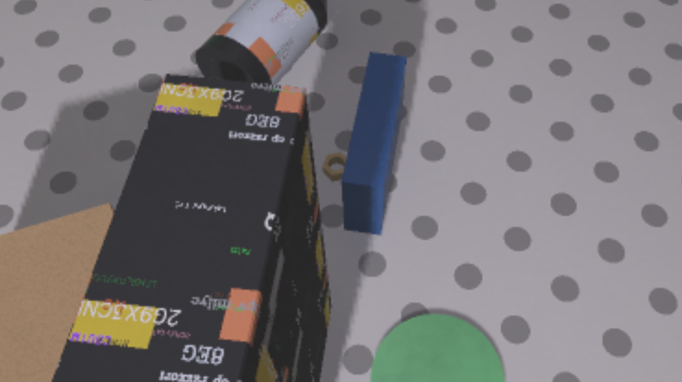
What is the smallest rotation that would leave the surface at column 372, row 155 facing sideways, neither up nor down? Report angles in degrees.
approximately 90°
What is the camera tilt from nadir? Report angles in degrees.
approximately 30°
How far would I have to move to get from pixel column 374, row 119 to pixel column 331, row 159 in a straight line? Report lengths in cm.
approximately 7.1 cm
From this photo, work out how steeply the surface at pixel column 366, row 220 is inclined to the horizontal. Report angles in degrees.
approximately 90°
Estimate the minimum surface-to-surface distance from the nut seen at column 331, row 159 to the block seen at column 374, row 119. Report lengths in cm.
approximately 0.5 cm
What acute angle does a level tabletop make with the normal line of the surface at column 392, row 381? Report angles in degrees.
approximately 90°
